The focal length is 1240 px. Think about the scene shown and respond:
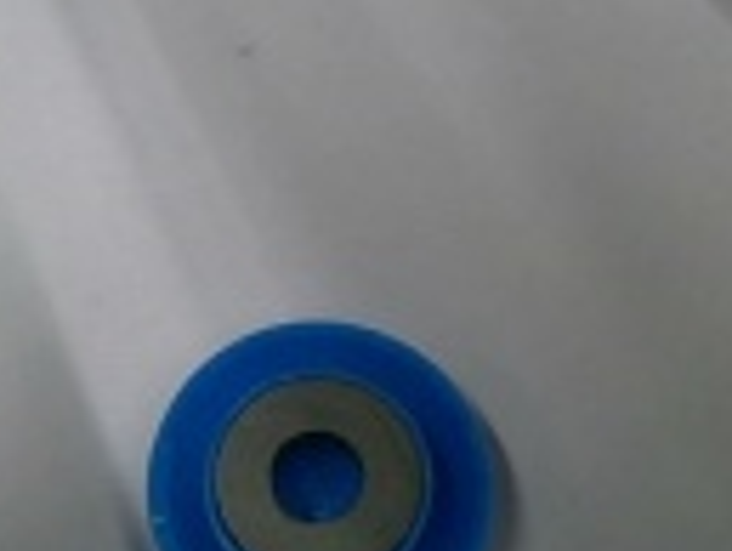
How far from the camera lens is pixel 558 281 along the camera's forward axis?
0.121 m

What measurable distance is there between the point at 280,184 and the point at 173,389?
0.024 m

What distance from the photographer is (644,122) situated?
5.06 inches

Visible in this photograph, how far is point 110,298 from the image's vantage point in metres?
0.118

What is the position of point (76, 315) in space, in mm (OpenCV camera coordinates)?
(-28, 4, 117)

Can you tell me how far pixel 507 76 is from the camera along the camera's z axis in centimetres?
13.0

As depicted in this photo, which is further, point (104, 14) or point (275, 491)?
point (104, 14)

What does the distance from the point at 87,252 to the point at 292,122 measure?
0.082 ft

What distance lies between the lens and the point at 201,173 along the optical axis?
0.408ft

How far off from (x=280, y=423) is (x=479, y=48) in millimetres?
49

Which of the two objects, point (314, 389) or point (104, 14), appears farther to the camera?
point (104, 14)

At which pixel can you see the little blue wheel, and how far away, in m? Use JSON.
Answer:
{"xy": [326, 491], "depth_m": 0.105}

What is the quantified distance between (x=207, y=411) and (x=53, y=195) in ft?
0.103

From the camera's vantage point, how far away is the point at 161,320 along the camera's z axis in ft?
0.386

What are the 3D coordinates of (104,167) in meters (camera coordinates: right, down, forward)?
(-0.027, -0.011, 0.124)

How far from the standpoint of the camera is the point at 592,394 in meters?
0.116

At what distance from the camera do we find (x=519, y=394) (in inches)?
4.56
